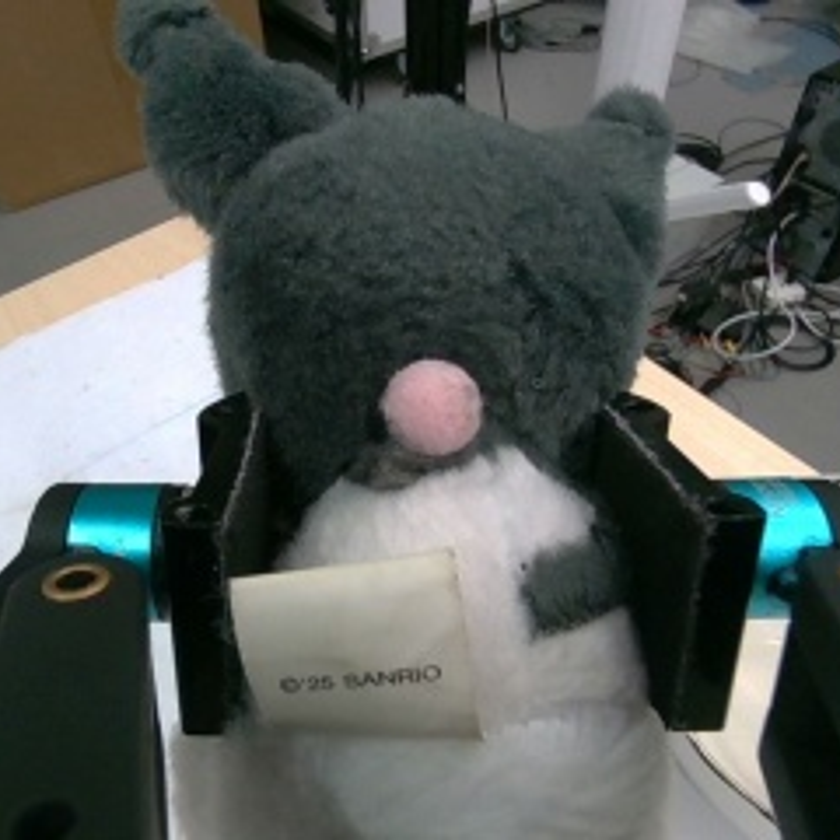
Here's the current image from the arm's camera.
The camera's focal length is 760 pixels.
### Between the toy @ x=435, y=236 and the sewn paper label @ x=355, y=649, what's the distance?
4.2 cm.

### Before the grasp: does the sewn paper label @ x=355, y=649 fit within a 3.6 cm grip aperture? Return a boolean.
True

